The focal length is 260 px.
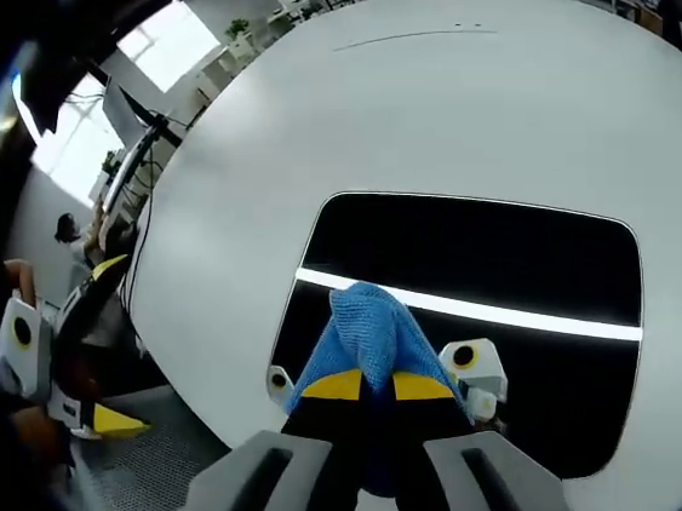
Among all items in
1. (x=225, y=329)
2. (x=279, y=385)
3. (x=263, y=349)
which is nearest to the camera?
(x=279, y=385)

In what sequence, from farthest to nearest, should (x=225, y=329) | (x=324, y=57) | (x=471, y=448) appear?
(x=324, y=57)
(x=225, y=329)
(x=471, y=448)

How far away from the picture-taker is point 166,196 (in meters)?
0.437

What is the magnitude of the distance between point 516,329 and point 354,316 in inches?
3.36

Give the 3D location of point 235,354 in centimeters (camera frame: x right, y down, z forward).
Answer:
(-8.8, 8.1, 18.7)

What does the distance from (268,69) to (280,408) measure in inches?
27.64

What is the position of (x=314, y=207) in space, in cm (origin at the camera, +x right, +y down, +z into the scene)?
(-2.2, -4.0, 20.9)

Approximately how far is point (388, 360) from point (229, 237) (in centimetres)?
21.4

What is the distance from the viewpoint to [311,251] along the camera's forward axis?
18.6 centimetres

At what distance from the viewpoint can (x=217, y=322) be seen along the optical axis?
0.211 meters

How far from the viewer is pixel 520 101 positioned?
161mm

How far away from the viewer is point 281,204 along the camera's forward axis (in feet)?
0.757

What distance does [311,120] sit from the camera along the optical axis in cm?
27.5

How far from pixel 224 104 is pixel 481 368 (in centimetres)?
72.6

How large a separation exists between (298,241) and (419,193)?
0.100m

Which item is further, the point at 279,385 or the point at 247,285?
the point at 247,285

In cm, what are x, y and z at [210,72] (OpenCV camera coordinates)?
(-231.4, -310.8, 308.5)

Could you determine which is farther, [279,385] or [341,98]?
[341,98]

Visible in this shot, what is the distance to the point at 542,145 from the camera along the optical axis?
138mm

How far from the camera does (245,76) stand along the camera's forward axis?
599 mm

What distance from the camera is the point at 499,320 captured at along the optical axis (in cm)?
11.2

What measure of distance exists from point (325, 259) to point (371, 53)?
0.352 m
